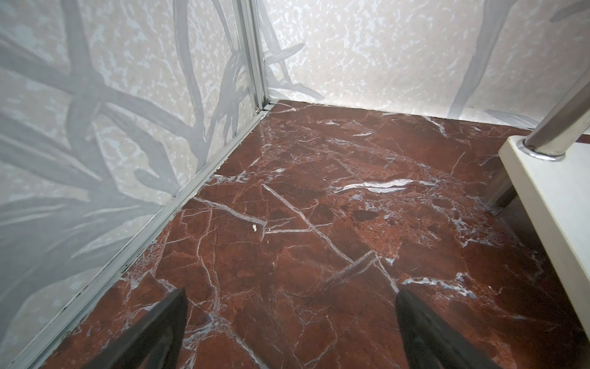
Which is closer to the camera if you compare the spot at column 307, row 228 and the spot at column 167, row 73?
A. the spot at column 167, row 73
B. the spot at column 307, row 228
B
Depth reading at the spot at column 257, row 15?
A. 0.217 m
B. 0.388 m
B
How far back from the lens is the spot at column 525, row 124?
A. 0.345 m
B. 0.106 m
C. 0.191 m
A
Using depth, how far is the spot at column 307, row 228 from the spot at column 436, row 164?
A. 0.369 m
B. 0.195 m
B
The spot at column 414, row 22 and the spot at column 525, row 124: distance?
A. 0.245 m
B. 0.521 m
A
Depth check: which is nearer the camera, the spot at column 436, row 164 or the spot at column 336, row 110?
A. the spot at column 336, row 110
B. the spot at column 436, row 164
B
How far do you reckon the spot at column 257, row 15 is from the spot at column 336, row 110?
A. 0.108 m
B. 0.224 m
B
